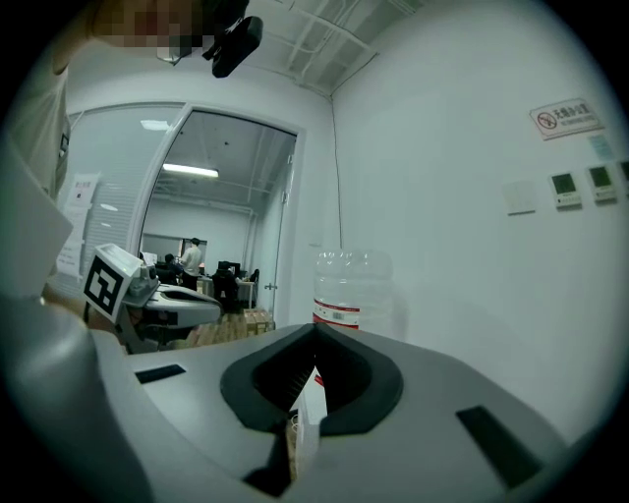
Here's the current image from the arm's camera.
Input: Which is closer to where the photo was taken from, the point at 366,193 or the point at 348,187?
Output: It's the point at 366,193.
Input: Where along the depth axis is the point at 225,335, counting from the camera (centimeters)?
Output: The camera is 200.2 centimetres from the point at 225,335.
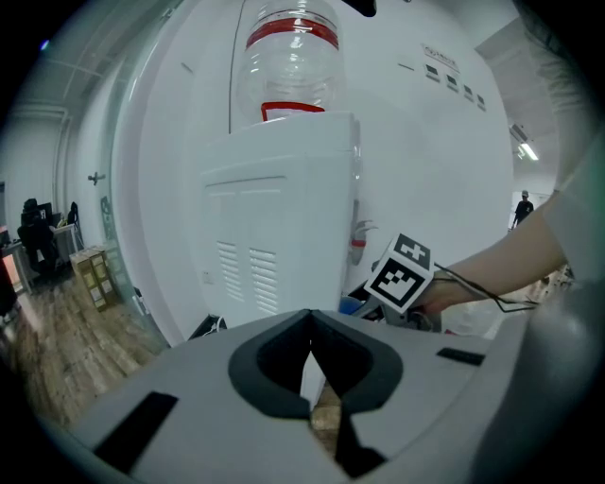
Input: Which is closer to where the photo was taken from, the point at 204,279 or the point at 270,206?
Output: It's the point at 270,206.
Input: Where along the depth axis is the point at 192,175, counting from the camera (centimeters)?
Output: The camera is 47.0 centimetres from the point at 192,175.
